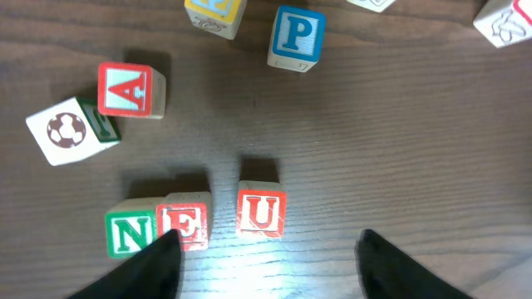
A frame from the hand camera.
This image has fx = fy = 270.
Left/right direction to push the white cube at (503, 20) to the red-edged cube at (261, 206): left.
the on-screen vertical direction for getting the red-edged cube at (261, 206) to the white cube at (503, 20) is up
